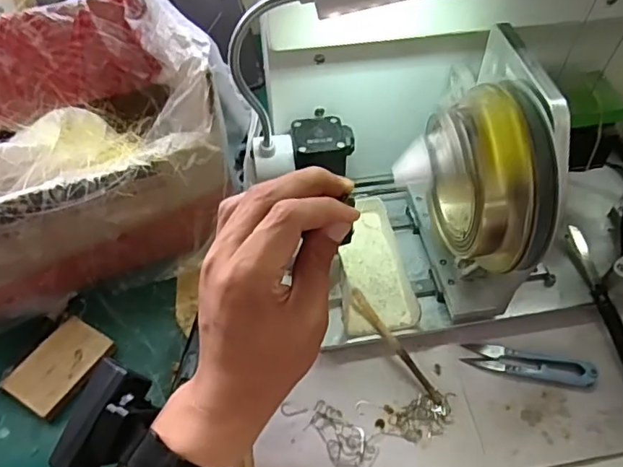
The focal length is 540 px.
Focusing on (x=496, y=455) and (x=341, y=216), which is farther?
(x=496, y=455)

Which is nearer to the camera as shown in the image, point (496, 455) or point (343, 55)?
point (496, 455)

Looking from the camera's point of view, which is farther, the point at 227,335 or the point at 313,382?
the point at 313,382

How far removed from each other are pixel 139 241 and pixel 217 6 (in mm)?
289

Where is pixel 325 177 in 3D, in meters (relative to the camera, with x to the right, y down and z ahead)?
(0.009, -0.034, 0.328)

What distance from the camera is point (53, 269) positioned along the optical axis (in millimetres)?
417

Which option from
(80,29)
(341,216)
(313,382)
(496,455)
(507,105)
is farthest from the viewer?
(80,29)

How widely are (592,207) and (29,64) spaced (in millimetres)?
515

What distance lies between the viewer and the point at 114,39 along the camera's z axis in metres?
0.482

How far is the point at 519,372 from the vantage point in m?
0.419

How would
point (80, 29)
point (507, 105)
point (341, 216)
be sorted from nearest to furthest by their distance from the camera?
point (507, 105), point (341, 216), point (80, 29)

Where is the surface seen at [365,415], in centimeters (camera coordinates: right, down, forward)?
(4.1, 13.7, 40.4)

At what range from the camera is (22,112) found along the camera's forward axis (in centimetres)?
46.1

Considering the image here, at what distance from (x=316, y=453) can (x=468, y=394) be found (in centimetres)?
12.5

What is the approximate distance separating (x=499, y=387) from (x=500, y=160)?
209 mm

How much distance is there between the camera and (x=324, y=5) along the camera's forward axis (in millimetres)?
287

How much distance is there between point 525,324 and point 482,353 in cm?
4.6

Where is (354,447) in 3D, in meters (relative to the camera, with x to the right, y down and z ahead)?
(0.031, 0.155, 0.388)

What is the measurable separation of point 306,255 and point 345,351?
0.137 meters

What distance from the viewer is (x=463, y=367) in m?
0.424

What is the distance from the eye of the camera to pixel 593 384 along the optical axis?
16.14 inches

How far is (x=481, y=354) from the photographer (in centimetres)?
43.0

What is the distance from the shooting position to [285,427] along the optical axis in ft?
1.302
